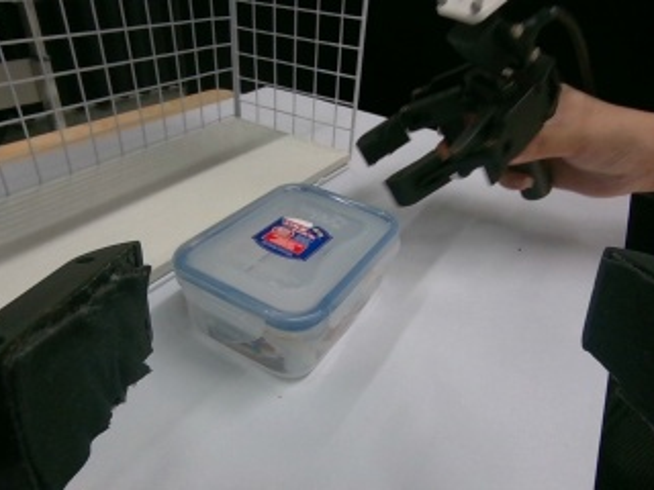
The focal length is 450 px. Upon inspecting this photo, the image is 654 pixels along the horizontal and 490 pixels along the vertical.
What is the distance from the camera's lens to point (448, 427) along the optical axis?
22.0 centimetres

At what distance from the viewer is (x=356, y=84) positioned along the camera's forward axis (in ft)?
1.35

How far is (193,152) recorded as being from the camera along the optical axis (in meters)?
0.43

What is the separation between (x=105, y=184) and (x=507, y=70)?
31.5 cm

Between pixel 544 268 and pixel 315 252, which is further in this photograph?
pixel 544 268

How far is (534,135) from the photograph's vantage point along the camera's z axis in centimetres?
28.6

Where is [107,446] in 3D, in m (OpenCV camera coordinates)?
(-0.099, 0.090, 0.197)

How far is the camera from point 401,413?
224mm

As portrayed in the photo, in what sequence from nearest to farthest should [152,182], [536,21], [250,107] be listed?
1. [536,21]
2. [152,182]
3. [250,107]

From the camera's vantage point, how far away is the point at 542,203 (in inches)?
16.94

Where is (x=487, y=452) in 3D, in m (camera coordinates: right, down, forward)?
(0.076, 0.099, 0.210)

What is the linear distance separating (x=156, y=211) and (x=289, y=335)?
0.18m

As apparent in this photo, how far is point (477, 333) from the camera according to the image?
10.86 inches

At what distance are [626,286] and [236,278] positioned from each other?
0.17 metres

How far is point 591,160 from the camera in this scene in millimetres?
301

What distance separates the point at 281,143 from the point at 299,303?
0.941ft

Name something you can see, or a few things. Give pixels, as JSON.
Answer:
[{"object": "white wire basket", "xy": [99, 84]}]

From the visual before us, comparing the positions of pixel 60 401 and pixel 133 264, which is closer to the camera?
pixel 60 401
